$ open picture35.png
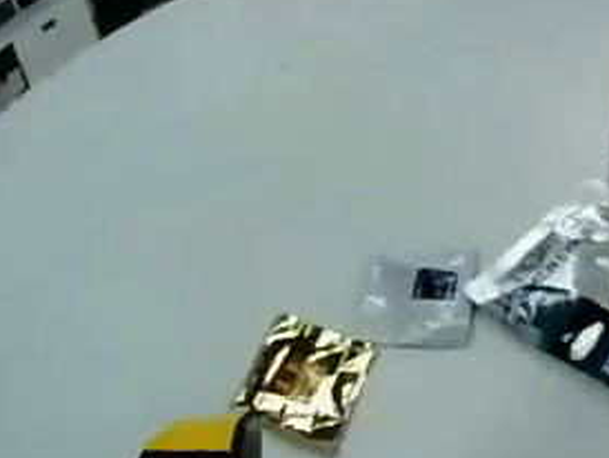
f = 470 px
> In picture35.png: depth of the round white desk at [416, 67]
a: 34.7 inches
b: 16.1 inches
b
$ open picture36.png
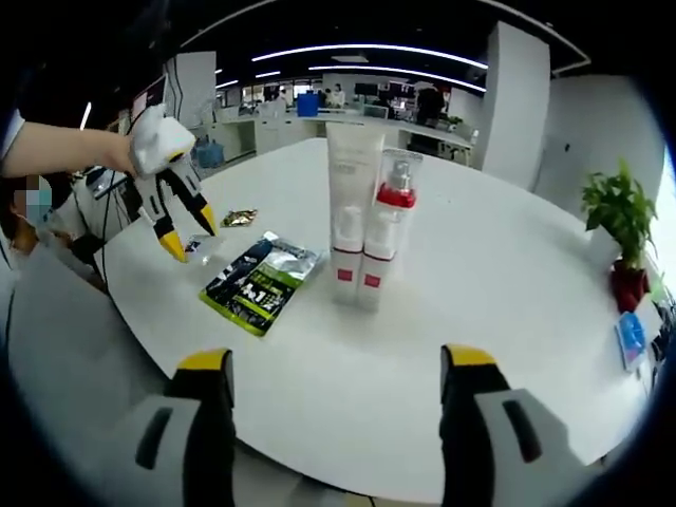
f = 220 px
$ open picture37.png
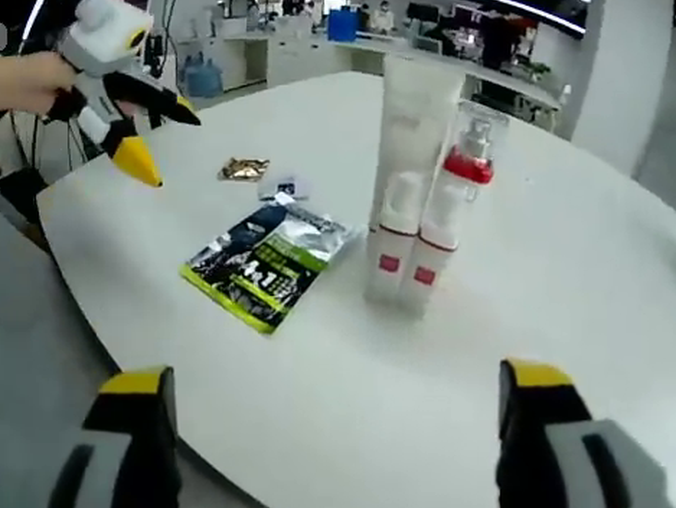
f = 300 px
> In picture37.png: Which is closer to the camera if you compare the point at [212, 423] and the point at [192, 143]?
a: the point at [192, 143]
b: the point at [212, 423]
b
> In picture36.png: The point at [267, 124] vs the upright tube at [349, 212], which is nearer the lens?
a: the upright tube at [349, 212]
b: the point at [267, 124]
a
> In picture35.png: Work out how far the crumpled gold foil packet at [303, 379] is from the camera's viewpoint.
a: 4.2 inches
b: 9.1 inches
b
